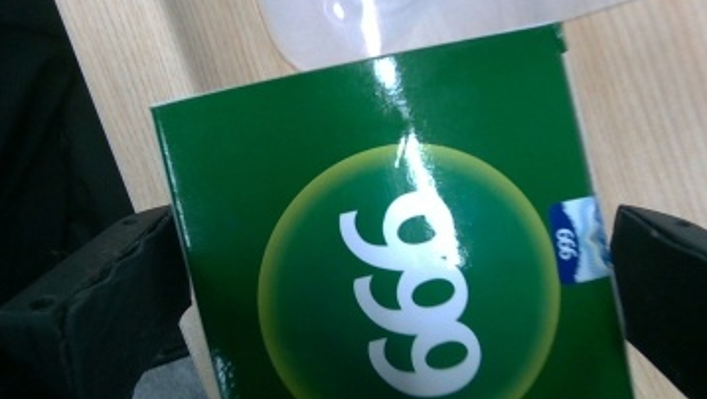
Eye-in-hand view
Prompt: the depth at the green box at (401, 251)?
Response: ~8.2 cm

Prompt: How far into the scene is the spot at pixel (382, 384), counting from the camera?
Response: ~8.2 cm

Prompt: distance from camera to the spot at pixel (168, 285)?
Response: ~8.2 cm

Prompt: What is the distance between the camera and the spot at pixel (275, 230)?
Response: ~8.3 cm

